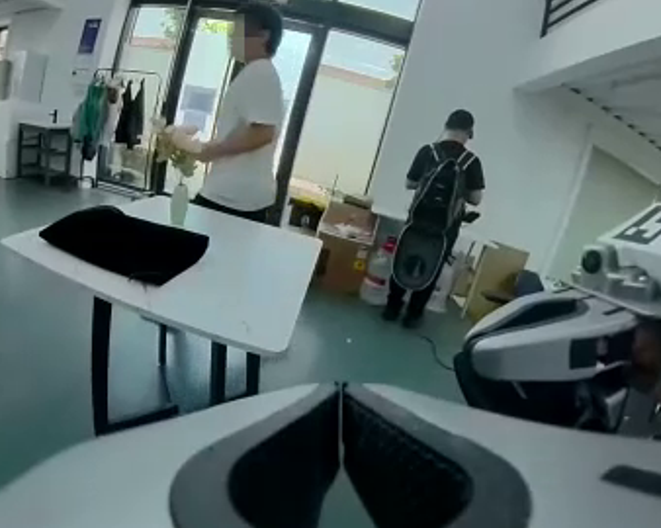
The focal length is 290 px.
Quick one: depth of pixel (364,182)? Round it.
327 cm

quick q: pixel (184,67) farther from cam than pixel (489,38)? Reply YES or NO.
YES

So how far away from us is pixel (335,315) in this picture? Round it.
223 cm

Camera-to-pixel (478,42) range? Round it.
242 cm

